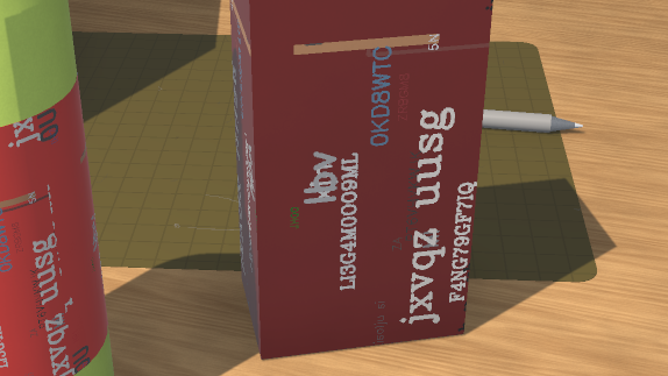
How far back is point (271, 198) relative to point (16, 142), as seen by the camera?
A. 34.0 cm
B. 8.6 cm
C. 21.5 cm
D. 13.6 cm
B.
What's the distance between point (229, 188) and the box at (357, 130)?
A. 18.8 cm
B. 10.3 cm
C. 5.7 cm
A.
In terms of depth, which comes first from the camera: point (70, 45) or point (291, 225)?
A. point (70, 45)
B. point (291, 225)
A.
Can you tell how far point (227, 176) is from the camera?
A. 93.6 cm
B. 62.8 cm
B.
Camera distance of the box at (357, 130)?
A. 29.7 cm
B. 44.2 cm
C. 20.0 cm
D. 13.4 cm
B.
